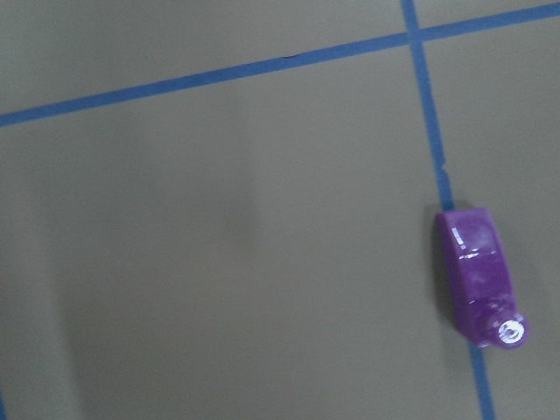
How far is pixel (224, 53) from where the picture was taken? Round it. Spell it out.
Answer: Thirty-three centimetres
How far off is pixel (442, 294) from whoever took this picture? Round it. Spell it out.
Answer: Thirty-one centimetres
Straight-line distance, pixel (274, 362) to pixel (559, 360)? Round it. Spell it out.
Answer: Twenty-two centimetres
